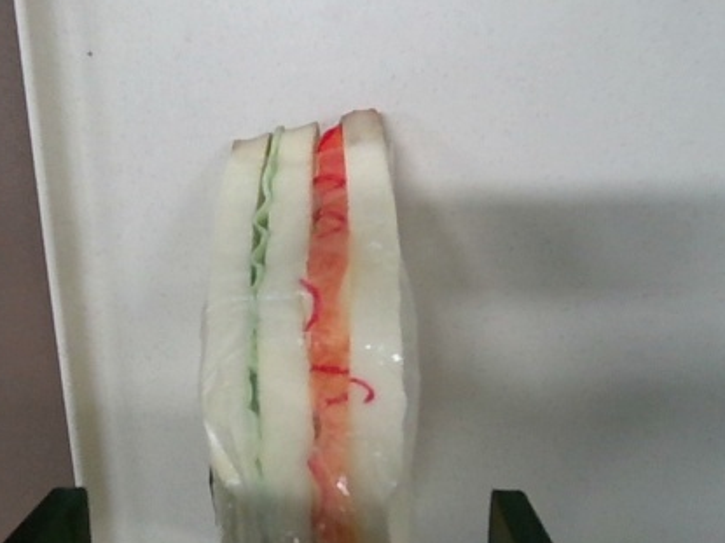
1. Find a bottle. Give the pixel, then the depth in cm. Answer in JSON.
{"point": null, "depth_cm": null}
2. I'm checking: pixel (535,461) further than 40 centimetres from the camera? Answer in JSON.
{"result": false}
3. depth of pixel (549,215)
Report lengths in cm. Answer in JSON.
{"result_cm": 20.4}
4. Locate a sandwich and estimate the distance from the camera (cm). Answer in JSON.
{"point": [311, 412], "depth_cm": 15.3}
